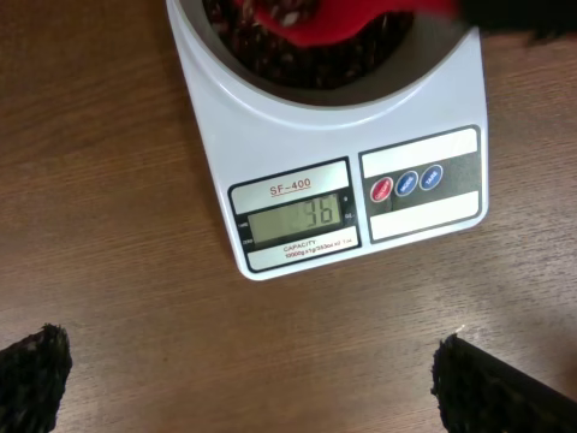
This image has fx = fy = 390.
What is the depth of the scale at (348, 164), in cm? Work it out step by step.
True size: about 15.2 cm
Edge pixels: (203, 143), (482, 73)
Apparent size = sqrt((482 - 203)^2 + (143 - 73)^2) = 288 px
Distance from the camera = focal length * true size / apparent size = 390 * 15.2 / 288 = 20.6 cm
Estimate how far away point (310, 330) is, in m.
0.26
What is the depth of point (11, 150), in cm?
22.4
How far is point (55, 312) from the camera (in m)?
0.25
